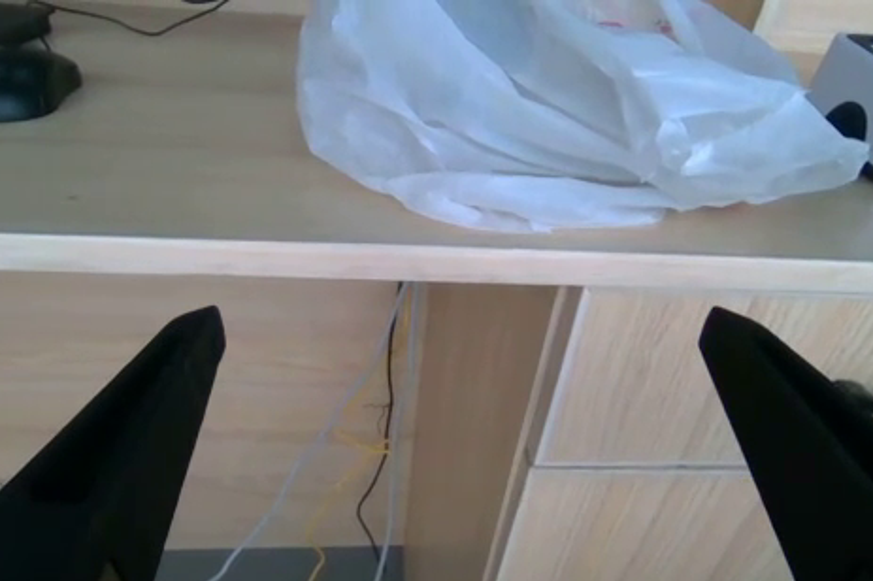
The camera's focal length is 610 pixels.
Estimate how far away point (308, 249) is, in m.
0.279
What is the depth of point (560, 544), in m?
0.435
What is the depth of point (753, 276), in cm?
29.7
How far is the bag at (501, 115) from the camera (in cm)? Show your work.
Real size ≈ 24.4 cm
Edges: (300, 115), (819, 115)
Size in pixels = 819 - 300 = 519 px
Depth = focal length · real size / size in pixels = 610 · 24.4 / 519 = 28.7 cm
